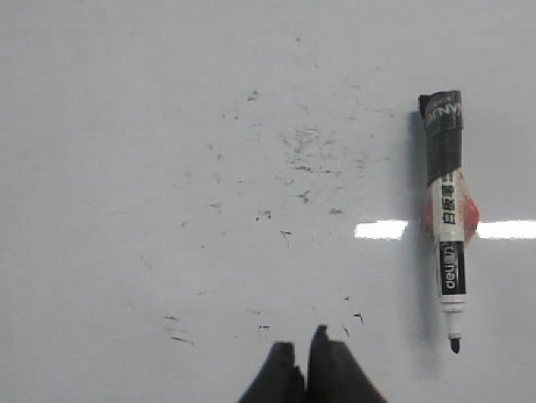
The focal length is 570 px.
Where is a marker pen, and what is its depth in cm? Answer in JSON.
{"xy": [441, 109], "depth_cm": 30.3}
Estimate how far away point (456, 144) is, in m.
0.303
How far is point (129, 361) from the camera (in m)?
0.326
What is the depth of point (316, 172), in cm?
32.8
